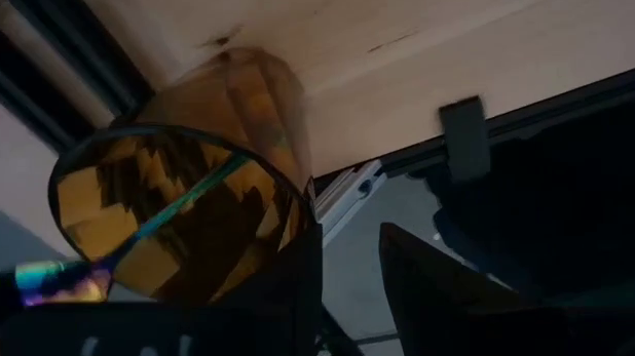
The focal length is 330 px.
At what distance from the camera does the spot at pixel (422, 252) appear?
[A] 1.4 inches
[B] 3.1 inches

B

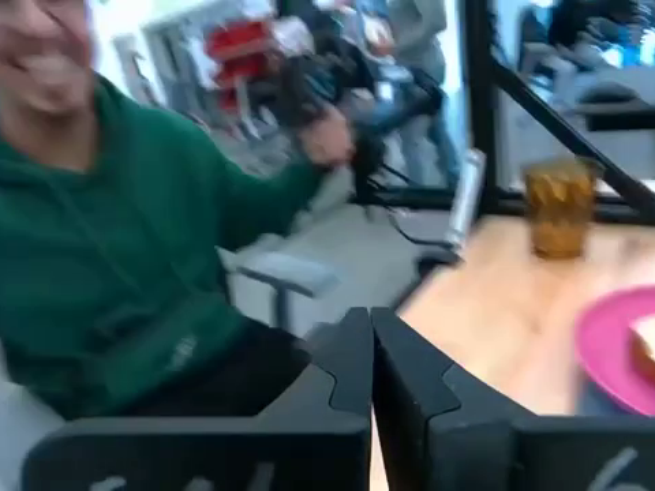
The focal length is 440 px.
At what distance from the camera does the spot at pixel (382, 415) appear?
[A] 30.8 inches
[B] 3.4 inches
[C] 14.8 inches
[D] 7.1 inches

B

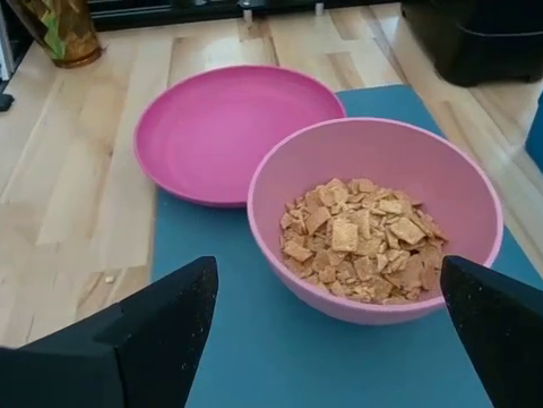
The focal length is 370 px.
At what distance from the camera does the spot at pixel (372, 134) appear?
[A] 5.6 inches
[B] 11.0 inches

B

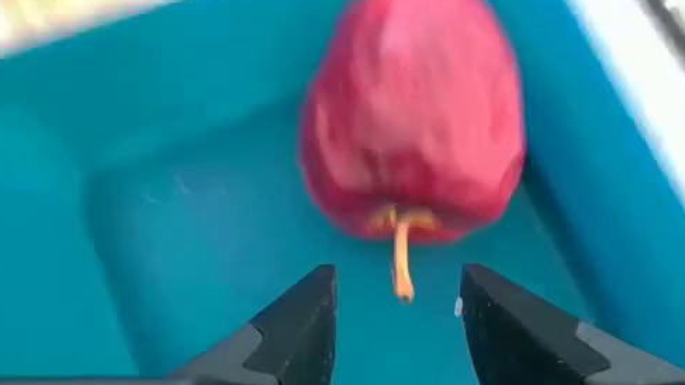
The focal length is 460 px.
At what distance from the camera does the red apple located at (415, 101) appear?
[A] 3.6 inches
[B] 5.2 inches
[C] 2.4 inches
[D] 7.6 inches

B

